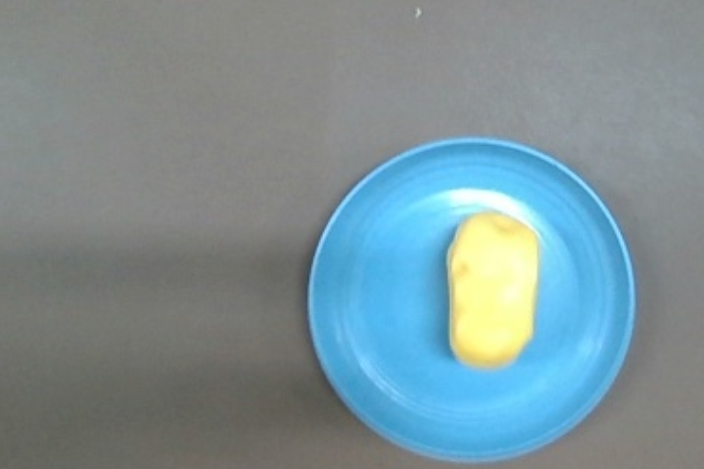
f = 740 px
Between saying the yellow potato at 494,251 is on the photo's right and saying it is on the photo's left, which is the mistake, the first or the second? the second
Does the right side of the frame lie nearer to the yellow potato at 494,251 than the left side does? yes
